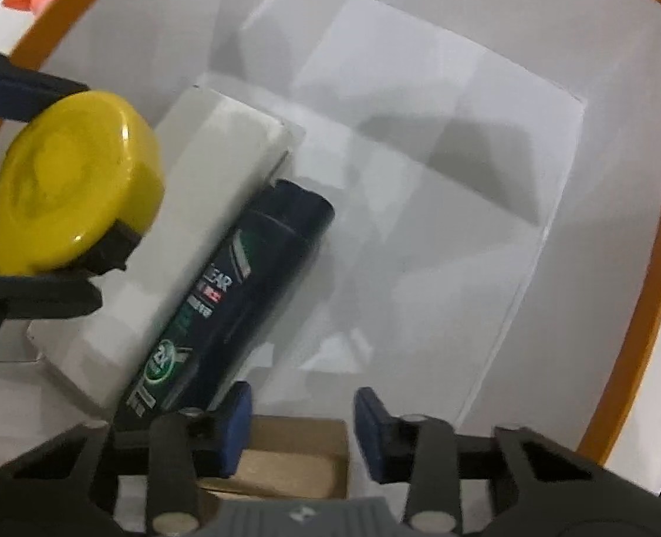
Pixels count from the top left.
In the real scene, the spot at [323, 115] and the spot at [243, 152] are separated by 6 centimetres, point to point.
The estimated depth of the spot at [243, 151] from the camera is 19 centimetres.
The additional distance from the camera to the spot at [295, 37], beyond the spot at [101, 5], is 10 centimetres.
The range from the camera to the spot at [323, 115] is 23 centimetres.
